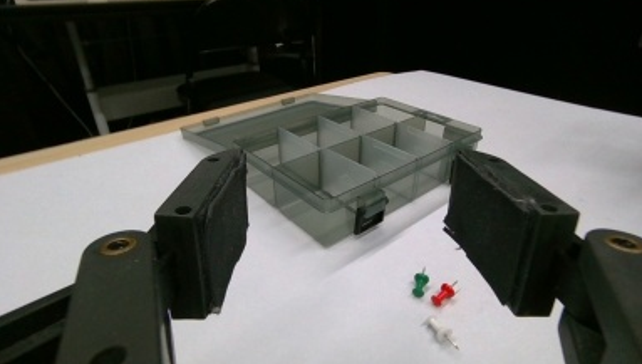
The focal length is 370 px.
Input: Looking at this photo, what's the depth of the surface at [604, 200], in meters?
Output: 0.312
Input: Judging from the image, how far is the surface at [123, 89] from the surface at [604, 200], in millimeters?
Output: 1791
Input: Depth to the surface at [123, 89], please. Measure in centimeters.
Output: 163.0
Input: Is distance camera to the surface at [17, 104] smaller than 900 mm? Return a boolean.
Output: false
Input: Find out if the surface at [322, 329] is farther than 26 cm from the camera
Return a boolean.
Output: false
